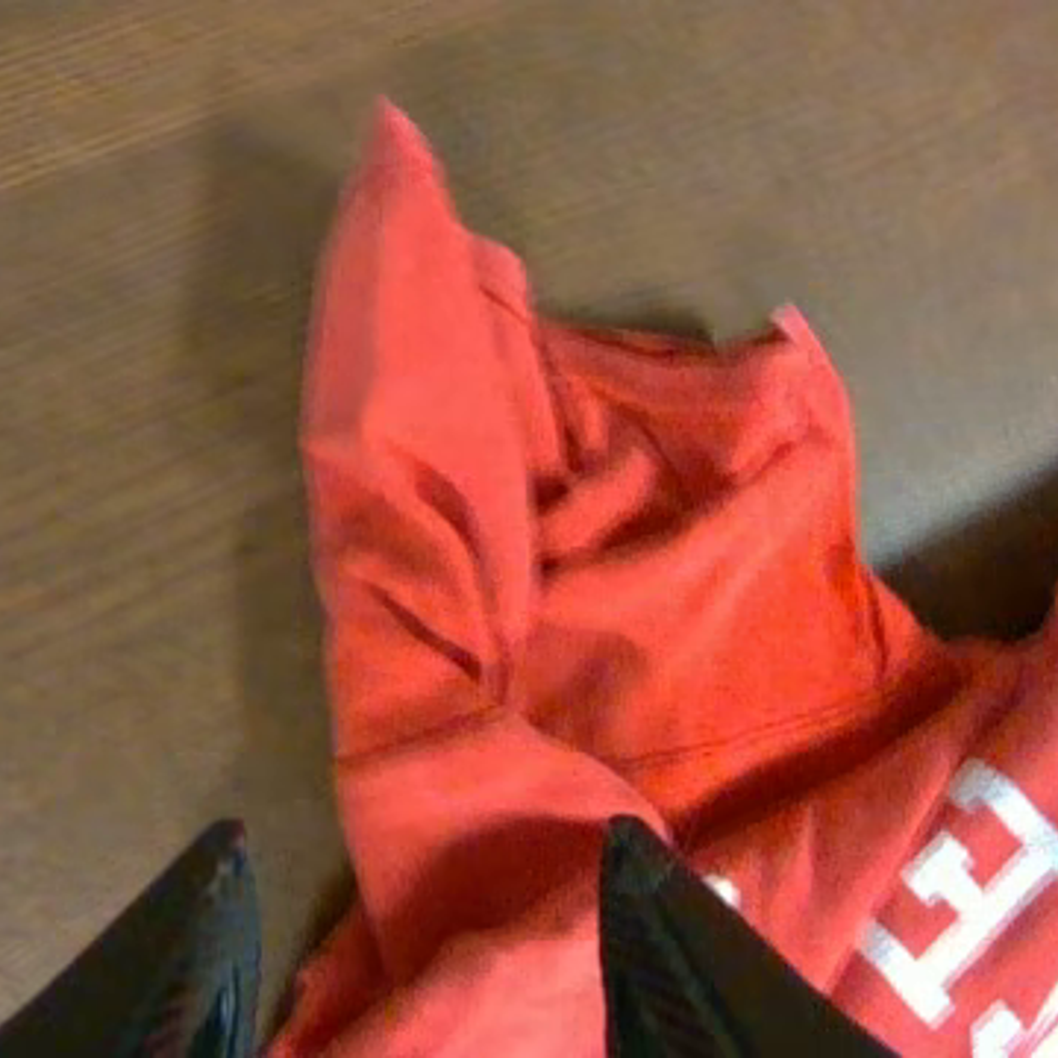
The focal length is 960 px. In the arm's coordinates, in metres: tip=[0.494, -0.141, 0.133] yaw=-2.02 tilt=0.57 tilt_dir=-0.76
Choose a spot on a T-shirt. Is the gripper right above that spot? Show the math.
T-shirt: at (1030, 833)
Where the gripper would land: (326, 730)
Gap right in the picture ≈ 0.155 m
Gap up in the picture ≈ -0.022 m
Picture right, in the arm's axes = (cos(yaw), sin(yaw)) = (cos(-2.02), sin(-2.02)) = (-0.434, -0.901)
Picture up, in the arm's axes = (-sin(yaw), cos(yaw)) = (0.901, -0.434)
Move = gap right * picture right + gap up * picture up = 0.155 * (-0.434, -0.901) + (-0.022) * (0.901, -0.434) = (-0.087, -0.130) m
Goal = tip + move = (0.494, -0.141) + (-0.087, -0.130) = (0.407, -0.271) m
Distance to move = sqrt((-0.087)^2 + (-0.130)^2) = 0.156 m
Lined up (within 0.02 m)? 0.156 >= 0.02, so no
